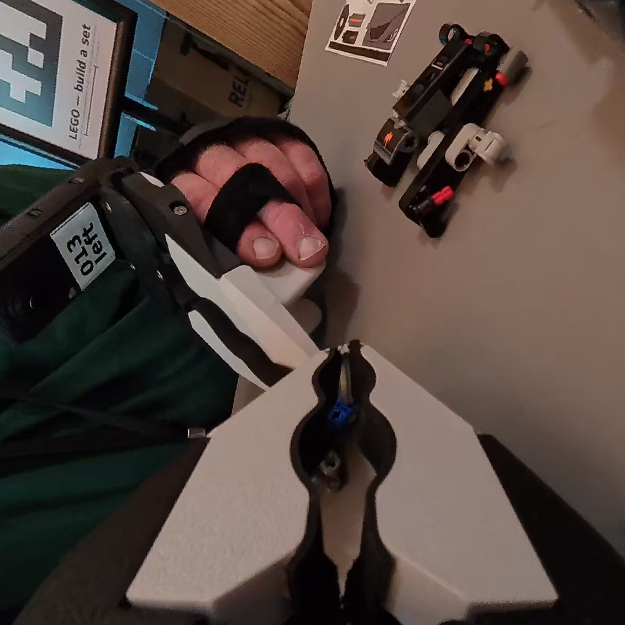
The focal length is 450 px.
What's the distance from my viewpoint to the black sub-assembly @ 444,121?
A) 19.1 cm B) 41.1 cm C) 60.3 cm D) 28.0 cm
A
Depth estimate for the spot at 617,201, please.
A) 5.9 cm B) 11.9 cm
B
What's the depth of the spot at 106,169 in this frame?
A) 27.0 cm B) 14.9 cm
A
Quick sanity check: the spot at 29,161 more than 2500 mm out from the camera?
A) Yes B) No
B
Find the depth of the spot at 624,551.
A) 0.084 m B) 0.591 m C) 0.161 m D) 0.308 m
A
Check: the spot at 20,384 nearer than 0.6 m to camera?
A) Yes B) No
A
